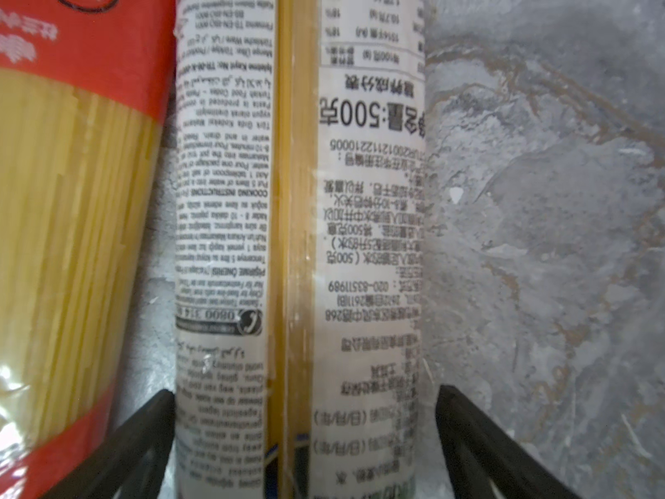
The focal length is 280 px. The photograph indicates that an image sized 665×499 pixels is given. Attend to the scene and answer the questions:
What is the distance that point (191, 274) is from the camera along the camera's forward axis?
3.03 inches

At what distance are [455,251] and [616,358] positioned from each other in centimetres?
6.8

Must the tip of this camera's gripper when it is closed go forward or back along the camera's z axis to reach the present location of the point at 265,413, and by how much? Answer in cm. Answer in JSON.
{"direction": "back", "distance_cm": 1.7}

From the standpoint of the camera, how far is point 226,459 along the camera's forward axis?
2.96 inches

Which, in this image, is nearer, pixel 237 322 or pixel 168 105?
pixel 237 322

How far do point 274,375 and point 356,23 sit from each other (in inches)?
3.98

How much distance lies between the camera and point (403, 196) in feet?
0.29

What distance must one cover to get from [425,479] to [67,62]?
0.18m

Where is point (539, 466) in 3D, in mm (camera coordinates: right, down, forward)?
(45, 45, 68)

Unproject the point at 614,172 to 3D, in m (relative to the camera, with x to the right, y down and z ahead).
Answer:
(0.104, -0.027, 0.116)

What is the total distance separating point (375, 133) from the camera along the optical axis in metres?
0.09

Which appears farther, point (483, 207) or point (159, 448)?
point (483, 207)

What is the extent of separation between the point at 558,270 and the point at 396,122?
8.2 cm

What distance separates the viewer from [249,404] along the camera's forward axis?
0.08m

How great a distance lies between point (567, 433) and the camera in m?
0.11

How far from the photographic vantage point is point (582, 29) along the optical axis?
11.6 centimetres

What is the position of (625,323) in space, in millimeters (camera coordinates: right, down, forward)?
(106, 25, 115)

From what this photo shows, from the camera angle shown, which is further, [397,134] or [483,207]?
[483,207]

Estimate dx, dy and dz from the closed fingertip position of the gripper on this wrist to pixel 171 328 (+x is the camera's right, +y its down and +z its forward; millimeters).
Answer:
(-50, -21, 5)

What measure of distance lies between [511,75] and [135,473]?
0.18 meters

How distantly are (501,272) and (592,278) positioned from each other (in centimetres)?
3.3

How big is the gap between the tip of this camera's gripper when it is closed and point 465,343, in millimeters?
65

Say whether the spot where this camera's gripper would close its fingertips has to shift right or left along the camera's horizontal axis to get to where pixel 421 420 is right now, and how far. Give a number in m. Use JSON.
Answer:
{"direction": "right", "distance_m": 0.044}

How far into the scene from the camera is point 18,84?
7.1cm

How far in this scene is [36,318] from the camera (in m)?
0.08
